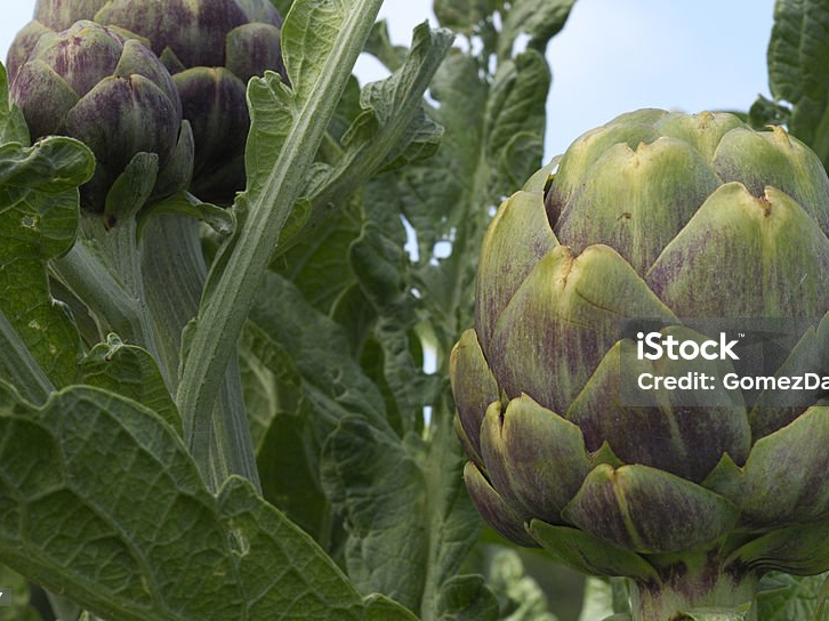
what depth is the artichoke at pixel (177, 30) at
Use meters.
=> 0.702 m
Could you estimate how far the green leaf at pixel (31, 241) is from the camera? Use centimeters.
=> 65.0 cm
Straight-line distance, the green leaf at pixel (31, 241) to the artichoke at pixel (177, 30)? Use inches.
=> 3.8 in
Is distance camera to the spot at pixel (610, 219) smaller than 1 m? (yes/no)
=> yes
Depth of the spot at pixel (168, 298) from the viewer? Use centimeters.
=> 71.7 cm
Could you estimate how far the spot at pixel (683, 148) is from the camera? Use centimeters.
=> 63.0 cm
